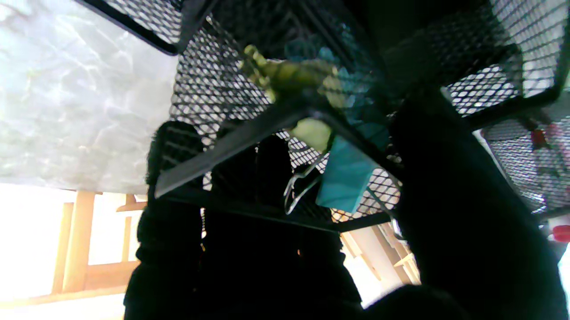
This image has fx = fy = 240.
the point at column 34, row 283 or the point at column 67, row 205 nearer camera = the point at column 34, row 283
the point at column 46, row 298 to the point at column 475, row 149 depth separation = 5.7 inches
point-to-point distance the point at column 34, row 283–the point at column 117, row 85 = 8.1 inches
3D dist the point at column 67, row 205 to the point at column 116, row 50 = 8.7 inches
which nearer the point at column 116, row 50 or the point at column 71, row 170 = the point at column 116, row 50
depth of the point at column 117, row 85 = 5.8 inches
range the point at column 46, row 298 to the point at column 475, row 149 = 12.5 inches
